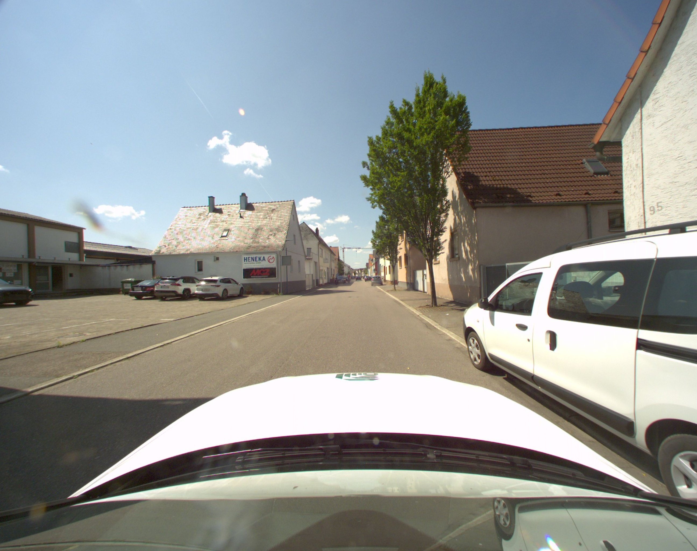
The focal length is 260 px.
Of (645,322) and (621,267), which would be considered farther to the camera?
(621,267)

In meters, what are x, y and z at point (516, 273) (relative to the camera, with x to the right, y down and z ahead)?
(2.06, 0.00, 3.30)

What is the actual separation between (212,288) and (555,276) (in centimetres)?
1904

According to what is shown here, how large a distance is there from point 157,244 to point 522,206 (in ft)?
95.7

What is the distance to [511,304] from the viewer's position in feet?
11.8

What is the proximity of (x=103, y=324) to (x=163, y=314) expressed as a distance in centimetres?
260

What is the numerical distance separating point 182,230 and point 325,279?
26311 mm

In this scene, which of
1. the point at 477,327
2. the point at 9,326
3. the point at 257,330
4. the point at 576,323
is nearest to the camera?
the point at 576,323

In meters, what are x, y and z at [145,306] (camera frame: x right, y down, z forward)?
(-11.67, 1.80, 14.66)

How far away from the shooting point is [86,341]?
21.8 ft

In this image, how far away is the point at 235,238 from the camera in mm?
24463

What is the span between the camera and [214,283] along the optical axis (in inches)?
701

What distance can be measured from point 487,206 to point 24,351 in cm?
1432

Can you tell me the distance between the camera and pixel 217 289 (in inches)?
701

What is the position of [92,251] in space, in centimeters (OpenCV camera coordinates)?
(-2765, -233, 2765)

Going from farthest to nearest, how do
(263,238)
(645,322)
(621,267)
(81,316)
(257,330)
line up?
(263,238) > (81,316) > (257,330) > (621,267) > (645,322)

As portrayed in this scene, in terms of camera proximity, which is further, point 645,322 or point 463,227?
point 463,227

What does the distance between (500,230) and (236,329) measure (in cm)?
1059

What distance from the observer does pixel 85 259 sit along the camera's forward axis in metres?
27.6

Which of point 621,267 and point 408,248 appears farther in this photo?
point 408,248

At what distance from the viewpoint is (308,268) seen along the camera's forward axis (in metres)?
35.8

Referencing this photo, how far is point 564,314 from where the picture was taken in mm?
2528

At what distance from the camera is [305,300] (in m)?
17.3
